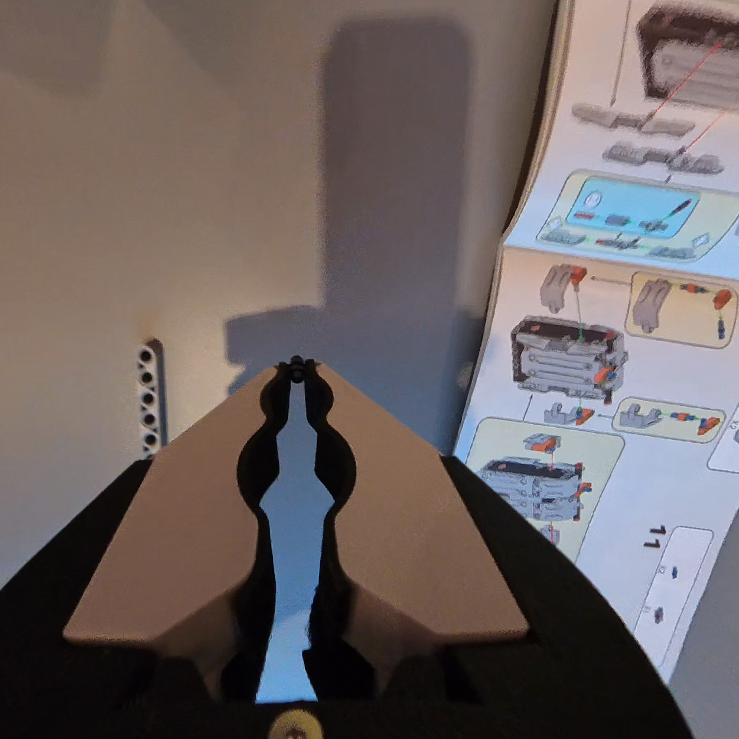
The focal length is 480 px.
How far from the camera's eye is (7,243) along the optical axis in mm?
156

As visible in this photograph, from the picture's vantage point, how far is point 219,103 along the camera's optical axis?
16.1cm

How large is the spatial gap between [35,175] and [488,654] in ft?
0.628

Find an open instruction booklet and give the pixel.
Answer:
(657, 272)

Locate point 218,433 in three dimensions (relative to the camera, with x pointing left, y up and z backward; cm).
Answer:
(3.4, -1.4, -9.8)

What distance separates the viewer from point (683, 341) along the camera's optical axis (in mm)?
195

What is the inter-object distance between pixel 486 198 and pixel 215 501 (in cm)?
14.7

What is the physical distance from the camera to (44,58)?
0.150m

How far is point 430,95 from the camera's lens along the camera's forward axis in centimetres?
17.3

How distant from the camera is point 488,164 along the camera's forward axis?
0.590 ft

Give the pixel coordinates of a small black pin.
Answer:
(296, 369)

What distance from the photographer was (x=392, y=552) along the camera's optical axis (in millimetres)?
75

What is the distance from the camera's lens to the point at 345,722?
4.8cm

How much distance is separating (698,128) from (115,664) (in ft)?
0.668

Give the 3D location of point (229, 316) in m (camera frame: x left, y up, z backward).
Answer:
(0.055, 0.018, -0.174)
